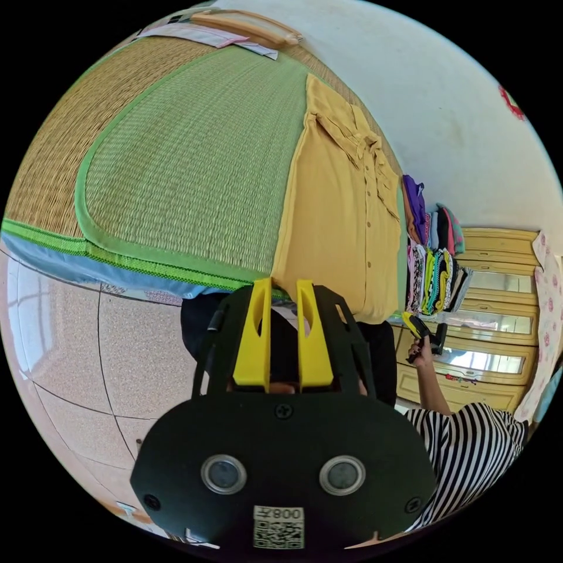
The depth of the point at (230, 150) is 193 millimeters.
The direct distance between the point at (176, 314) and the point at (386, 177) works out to 1238 millimeters.
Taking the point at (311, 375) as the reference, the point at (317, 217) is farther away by 243 millimeters.
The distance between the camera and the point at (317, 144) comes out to 296 millimeters.
